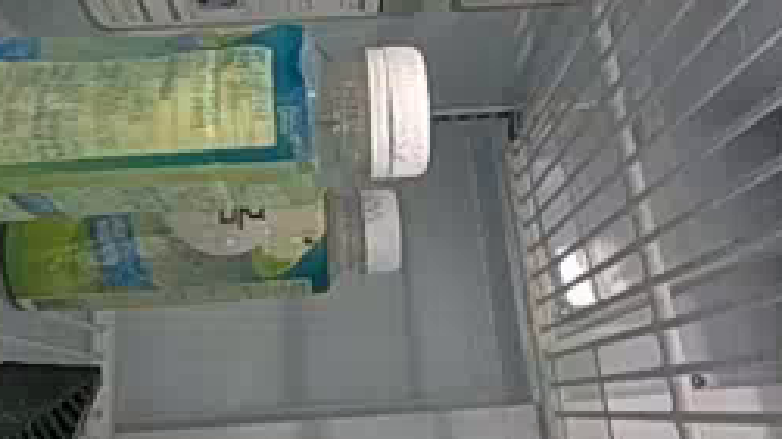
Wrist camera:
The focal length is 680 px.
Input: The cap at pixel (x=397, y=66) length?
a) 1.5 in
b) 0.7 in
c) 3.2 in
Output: a) 1.5 in
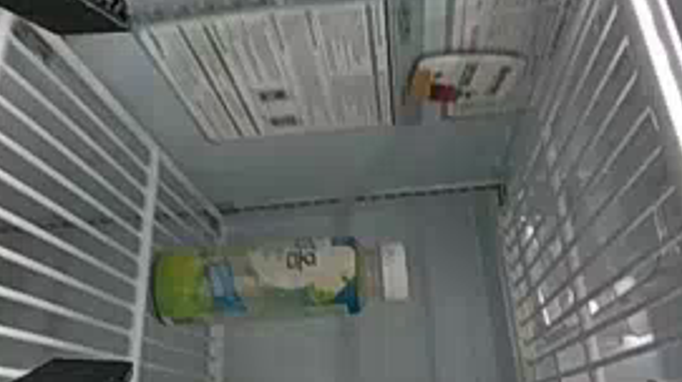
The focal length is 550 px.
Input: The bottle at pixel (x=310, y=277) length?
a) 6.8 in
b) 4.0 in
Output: a) 6.8 in
